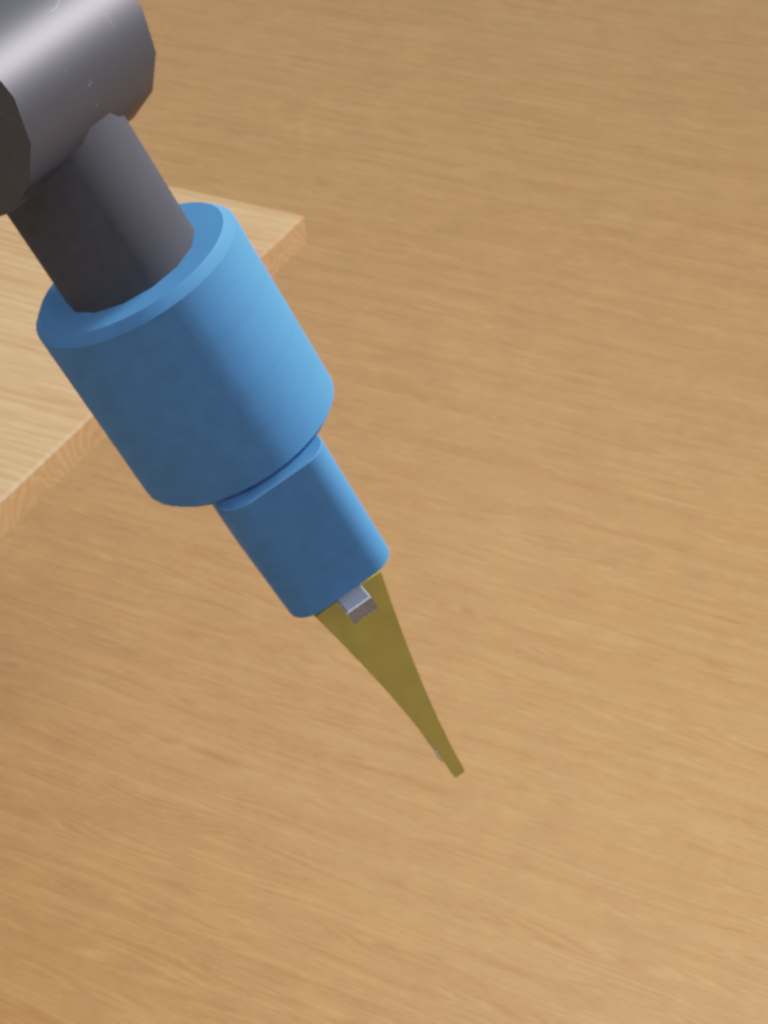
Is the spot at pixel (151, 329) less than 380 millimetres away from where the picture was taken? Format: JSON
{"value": false}

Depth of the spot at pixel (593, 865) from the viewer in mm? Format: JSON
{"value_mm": 1911}

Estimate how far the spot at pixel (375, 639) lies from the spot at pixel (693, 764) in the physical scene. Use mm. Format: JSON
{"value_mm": 1436}

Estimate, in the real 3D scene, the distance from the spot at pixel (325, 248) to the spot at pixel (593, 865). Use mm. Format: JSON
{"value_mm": 1329}

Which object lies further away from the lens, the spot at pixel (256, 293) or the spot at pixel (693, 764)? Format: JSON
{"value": "spot at pixel (693, 764)"}

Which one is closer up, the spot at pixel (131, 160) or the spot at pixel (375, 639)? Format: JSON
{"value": "spot at pixel (131, 160)"}

